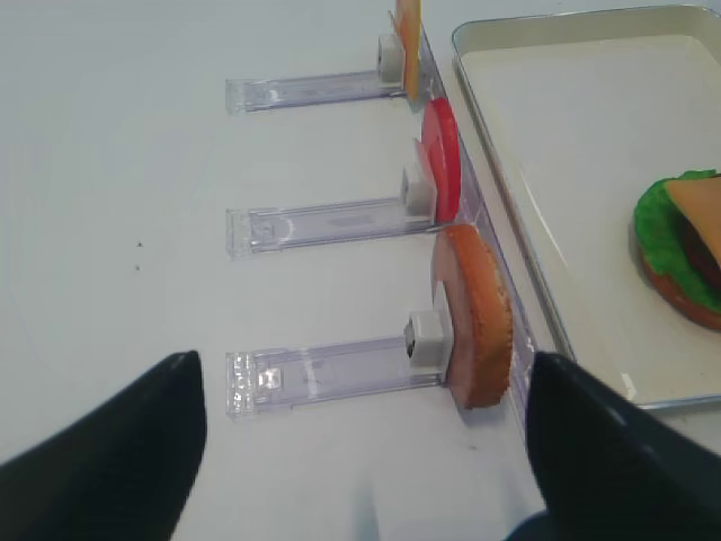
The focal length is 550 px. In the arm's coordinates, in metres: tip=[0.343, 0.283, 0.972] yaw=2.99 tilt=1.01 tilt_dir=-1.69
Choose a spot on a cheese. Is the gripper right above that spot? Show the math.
Cheese: pixel (696, 197)
Spot straight below the gripper: (382, 534)
Error right in the image: about 0.205 m
Error up in the image: about 0.182 m
Image right, in the arm's axes = (cos(yaw), sin(yaw)) = (cos(2.99), sin(2.99)) = (-0.989, 0.151)
Image up, in the arm's axes = (-sin(yaw), cos(yaw)) = (-0.151, -0.989)
Move = error right * image right + error up * image up = 0.205 * (-0.989, 0.151) + 0.182 * (-0.151, -0.989) = (-0.230, -0.149) m
Target = tip + move = (0.343, 0.283) + (-0.230, -0.149) = (0.113, 0.134) m
Distance to move = sqrt((-0.230)^2 + (-0.149)^2) = 0.274 m
Lined up (within 0.02 m)? 0.274 >= 0.02, so no
